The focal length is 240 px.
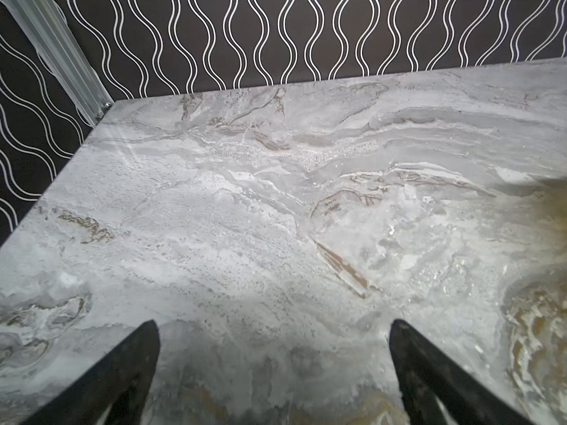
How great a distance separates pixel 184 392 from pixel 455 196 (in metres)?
0.243

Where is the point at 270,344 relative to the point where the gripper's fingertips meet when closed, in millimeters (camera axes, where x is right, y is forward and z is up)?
(-5, 52, -28)

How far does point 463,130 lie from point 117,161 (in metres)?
0.393

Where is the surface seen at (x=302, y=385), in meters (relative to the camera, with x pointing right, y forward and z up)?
(0.010, 0.135, -0.089)

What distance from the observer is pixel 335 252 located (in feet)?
0.602

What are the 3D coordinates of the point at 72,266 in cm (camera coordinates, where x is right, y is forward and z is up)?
(-17.1, 18.9, -4.1)

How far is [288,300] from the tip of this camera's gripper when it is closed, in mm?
69

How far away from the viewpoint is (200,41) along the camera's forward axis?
0.353m

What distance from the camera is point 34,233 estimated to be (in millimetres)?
211

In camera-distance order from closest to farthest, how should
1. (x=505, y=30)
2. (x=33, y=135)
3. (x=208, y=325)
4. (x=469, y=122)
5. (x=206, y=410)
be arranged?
(x=206, y=410), (x=208, y=325), (x=469, y=122), (x=33, y=135), (x=505, y=30)

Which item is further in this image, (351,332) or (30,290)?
(30,290)

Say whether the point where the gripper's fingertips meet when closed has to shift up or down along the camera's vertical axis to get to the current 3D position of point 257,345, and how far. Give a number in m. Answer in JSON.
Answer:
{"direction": "down", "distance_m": 0.028}

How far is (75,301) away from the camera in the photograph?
0.171 m

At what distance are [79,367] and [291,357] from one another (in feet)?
0.425

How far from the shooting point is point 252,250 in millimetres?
189

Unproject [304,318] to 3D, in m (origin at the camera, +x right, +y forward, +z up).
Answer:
(0.013, 0.156, -0.063)

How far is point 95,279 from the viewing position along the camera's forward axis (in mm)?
181

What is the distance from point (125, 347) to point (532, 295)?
0.224 m

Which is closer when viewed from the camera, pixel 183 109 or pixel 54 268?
pixel 54 268

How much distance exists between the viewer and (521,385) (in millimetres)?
130

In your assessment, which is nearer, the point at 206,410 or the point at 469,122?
the point at 206,410

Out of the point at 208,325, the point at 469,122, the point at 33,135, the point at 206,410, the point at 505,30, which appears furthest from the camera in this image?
the point at 505,30

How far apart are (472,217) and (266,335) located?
18.2 centimetres

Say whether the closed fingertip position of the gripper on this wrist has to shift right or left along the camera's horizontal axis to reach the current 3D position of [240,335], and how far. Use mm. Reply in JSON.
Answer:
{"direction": "left", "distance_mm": 24}

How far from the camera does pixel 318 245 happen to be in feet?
0.618

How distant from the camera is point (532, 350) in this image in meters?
0.139

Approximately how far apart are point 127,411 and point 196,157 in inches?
8.88
